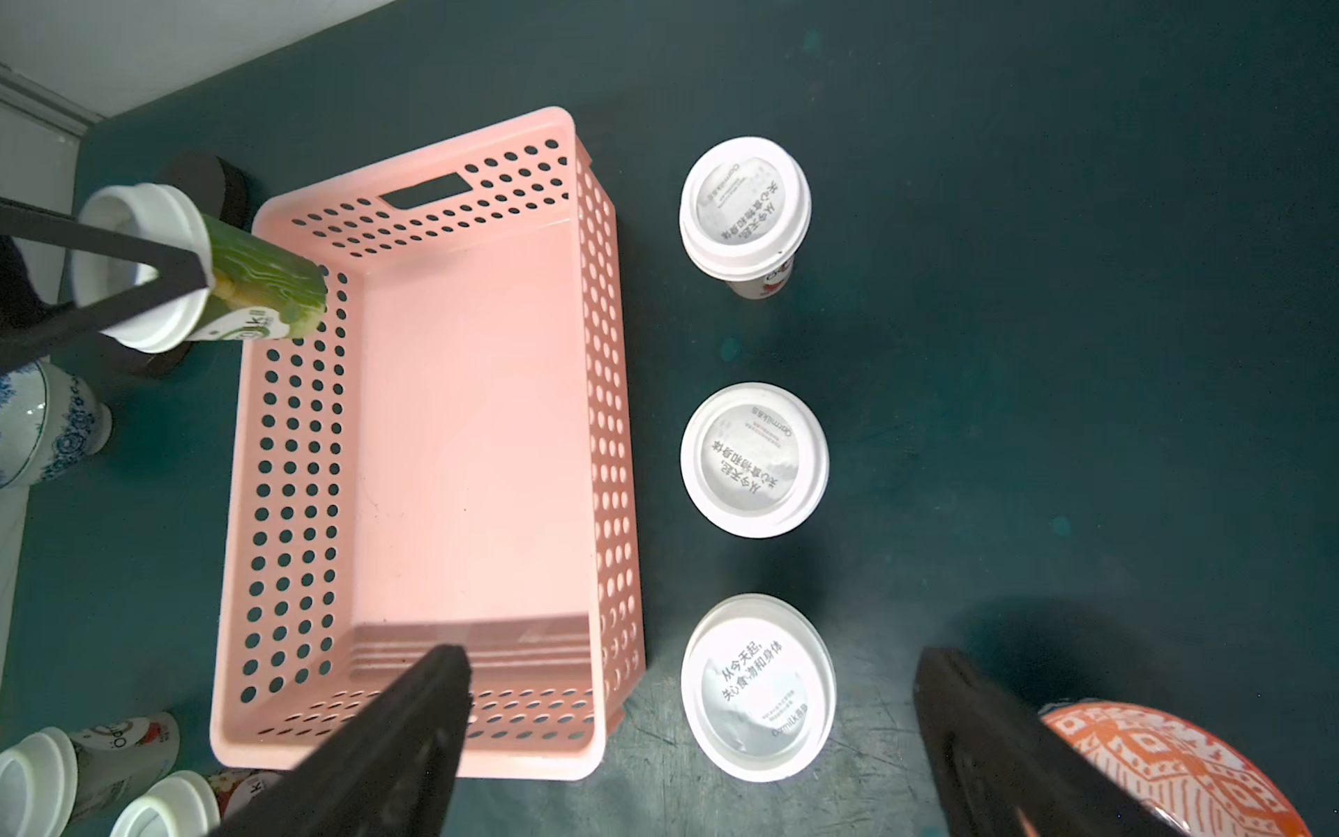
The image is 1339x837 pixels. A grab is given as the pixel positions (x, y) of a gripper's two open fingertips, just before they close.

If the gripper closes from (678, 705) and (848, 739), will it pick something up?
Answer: Yes

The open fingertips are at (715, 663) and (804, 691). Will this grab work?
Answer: No

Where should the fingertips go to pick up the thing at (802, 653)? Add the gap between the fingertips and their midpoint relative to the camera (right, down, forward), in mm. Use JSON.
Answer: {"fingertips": [[681, 628], [852, 704]], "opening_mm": 90, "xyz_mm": [42, 122, 242]}

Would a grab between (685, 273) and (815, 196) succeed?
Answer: Yes

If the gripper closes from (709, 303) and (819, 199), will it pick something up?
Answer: Yes

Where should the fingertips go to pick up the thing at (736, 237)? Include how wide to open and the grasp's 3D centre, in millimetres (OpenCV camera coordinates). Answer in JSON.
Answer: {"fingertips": [[676, 257], [825, 211]], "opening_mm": 90, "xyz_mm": [42, -98, 281]}

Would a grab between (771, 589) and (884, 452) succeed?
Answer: No

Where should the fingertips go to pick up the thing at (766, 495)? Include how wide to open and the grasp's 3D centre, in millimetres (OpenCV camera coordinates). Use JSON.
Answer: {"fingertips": [[706, 528], [808, 393]], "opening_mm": 90, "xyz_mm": [43, 26, 261]}

